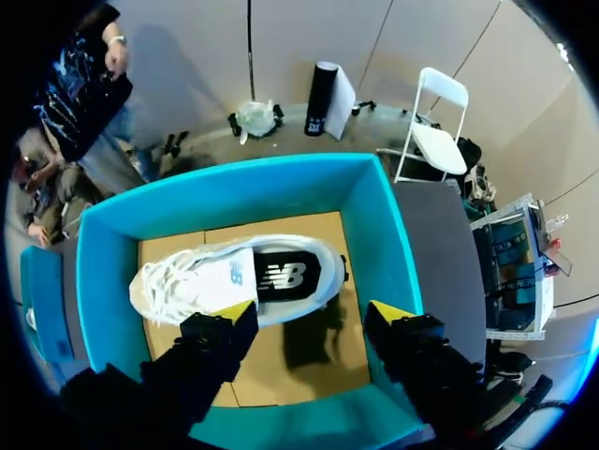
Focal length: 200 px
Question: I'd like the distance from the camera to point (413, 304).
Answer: roughly 0.145 meters

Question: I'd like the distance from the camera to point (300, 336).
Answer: roughly 0.244 meters

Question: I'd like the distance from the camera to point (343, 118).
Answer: roughly 1.142 meters

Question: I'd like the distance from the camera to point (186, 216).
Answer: roughly 0.212 meters

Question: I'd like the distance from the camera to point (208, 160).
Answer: roughly 1.177 meters

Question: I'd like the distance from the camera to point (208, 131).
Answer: roughly 1.246 meters

